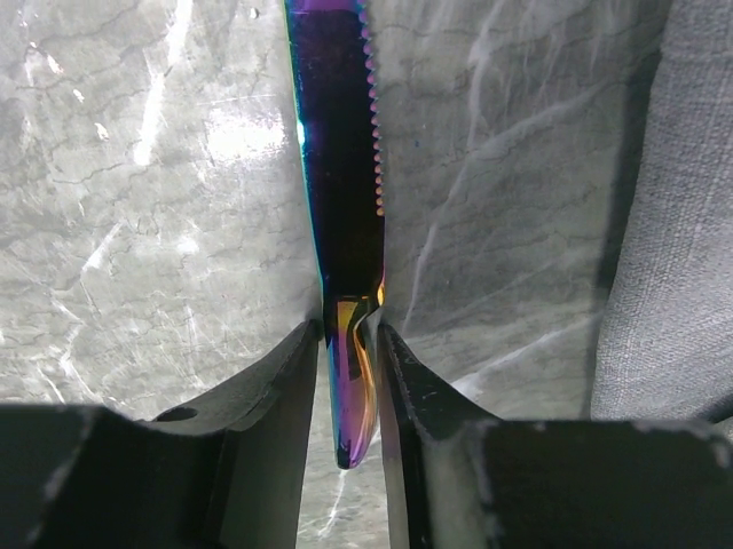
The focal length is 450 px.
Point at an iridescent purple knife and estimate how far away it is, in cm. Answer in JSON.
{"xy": [326, 29], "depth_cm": 9.0}
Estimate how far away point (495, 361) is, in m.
0.159
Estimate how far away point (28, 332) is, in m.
0.159
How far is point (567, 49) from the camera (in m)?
0.093
